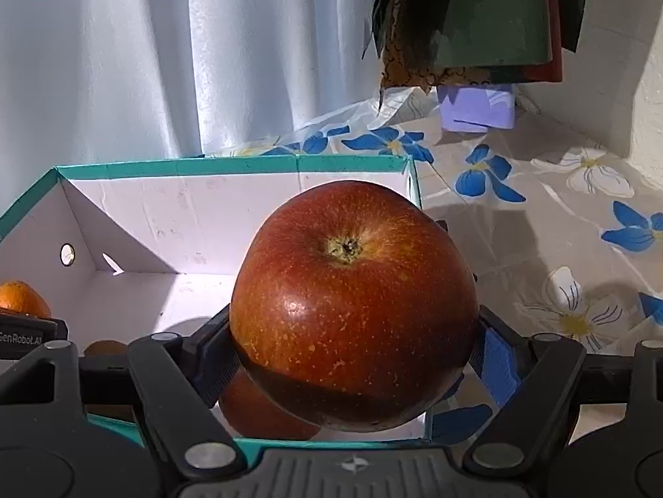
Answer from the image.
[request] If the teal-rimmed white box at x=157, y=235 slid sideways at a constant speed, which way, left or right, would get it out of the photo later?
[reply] right
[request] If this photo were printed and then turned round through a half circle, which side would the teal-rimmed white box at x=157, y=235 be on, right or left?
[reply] right
